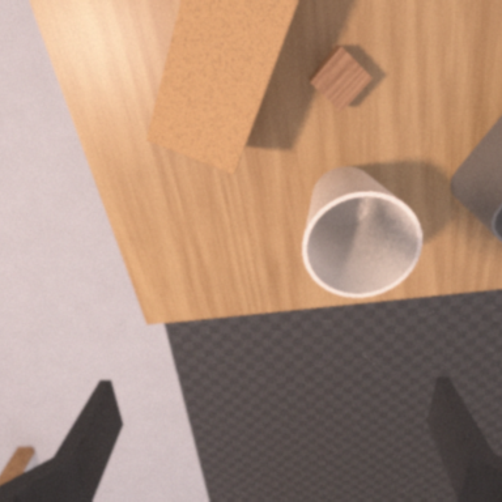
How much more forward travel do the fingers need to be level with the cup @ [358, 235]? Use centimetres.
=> 21.7 centimetres.
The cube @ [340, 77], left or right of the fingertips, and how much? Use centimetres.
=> 4.5 centimetres to the right.
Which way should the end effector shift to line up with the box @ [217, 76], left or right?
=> Left.
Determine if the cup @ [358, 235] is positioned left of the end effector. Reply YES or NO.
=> NO.
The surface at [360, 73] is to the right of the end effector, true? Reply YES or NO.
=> YES.
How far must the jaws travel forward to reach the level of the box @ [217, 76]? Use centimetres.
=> 16.4 centimetres.
